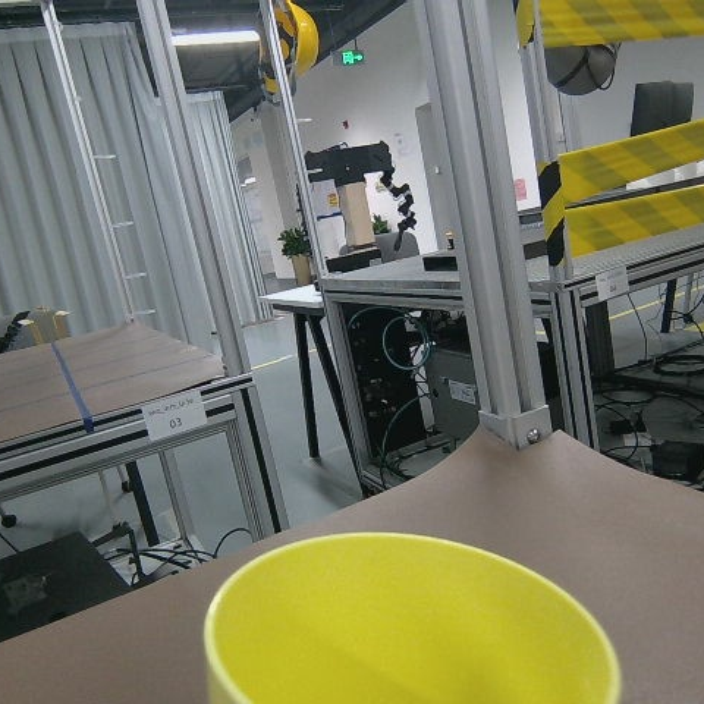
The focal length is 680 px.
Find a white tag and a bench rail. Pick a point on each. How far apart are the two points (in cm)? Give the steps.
White tag: at (176, 418), depth ≈ 95.8 cm
Bench rail: at (59, 459), depth ≈ 88.5 cm
Difference in the image plane ≈ 13.9 cm
Depth difference = 95.8 - 88.5 = 7.3 cm
Total distance = √(difference in the image plane² + depth difference²) = √(13.9² + 7.3²) = 15.7 cm
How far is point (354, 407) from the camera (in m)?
2.449
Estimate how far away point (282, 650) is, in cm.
17.6
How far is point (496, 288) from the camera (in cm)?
41.5
